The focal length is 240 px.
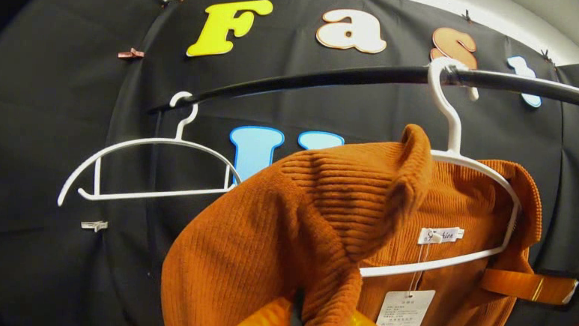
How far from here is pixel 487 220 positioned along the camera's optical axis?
0.570 ft

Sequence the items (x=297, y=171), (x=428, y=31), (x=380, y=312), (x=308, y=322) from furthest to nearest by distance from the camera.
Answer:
(x=428, y=31), (x=380, y=312), (x=297, y=171), (x=308, y=322)

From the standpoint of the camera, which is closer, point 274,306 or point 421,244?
point 274,306

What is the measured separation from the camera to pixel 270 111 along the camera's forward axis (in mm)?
716

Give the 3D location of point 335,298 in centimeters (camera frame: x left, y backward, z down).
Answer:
(-1.9, -8.6, 6.6)

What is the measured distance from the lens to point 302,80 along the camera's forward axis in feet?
0.736

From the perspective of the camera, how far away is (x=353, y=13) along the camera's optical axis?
70.6cm

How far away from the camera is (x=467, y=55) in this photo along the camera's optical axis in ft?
2.076

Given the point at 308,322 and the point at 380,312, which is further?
the point at 380,312

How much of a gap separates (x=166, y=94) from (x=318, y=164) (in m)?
0.846

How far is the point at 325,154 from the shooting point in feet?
0.374

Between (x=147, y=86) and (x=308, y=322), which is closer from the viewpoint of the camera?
(x=308, y=322)

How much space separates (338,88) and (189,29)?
0.672m

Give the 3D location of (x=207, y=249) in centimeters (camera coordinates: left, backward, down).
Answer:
(4.5, -11.6, 5.2)

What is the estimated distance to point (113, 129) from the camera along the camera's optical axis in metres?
0.720

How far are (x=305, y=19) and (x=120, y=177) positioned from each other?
0.930m

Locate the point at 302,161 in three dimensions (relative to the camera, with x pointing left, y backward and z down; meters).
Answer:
(-0.007, -0.117, -0.001)

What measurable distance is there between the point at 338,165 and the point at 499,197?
0.204 metres

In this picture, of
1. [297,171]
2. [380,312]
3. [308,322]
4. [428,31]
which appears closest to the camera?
[308,322]

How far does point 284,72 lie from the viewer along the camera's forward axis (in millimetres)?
719

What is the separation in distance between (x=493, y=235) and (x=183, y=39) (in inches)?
42.99

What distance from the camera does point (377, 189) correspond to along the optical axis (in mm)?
93

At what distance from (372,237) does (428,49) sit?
0.900 m
